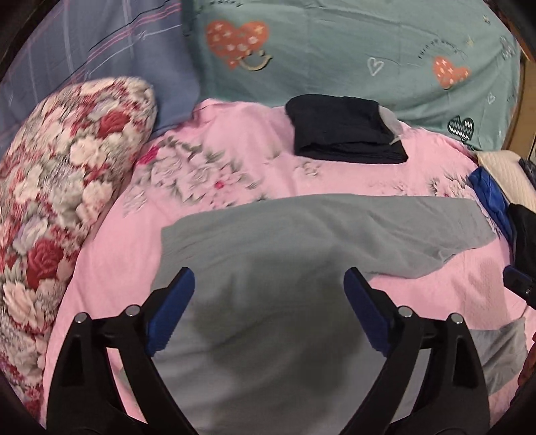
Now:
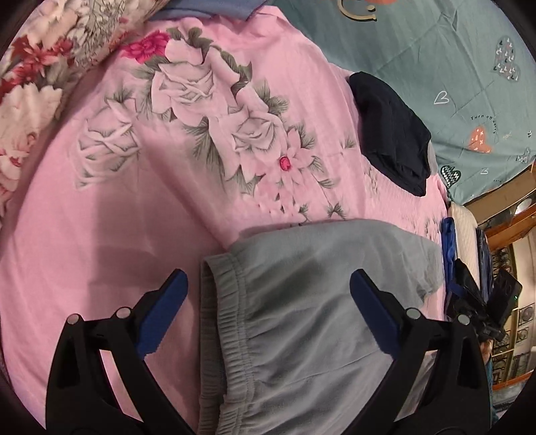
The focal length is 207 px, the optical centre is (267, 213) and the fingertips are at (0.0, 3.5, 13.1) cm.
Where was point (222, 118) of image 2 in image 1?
[185, 176]
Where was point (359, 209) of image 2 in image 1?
[288, 192]
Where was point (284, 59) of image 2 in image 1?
[221, 127]
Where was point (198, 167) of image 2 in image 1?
[170, 201]
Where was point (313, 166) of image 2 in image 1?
[242, 179]
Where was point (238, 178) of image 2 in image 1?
[190, 200]
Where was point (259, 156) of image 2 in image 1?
[203, 186]
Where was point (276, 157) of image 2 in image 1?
[213, 183]
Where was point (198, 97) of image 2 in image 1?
[173, 171]
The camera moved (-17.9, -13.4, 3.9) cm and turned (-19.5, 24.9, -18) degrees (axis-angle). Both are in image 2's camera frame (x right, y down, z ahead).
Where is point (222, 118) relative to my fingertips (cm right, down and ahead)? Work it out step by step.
Match in image 1: (185, 176)
Lens distortion: too large to triangulate
Estimated depth ≈ 16.0 cm
Right of the camera ≈ -3.9 cm
Down from the camera ≈ -8.1 cm
From the fingertips = (right, down, depth) - fingertips = (-3.9, -8.1, 16.0) - (0.0, 3.5, 13.1) = (-3.9, -11.6, 2.9) cm
Between the fingers? no
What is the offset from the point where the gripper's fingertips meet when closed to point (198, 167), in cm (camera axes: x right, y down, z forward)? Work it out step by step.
Match in image 1: (170, 201)
Lens distortion: too large to triangulate
Estimated depth ≈ 14.2 cm
Right of the camera ≈ -5.1 cm
Down from the camera ≈ -3.3 cm
From the fingertips = (right, down, depth) - fingertips = (-5.1, -3.3, 14.2) - (0.0, 3.5, 13.1) = (-5.1, -6.8, 1.1) cm
Between the fingers? no
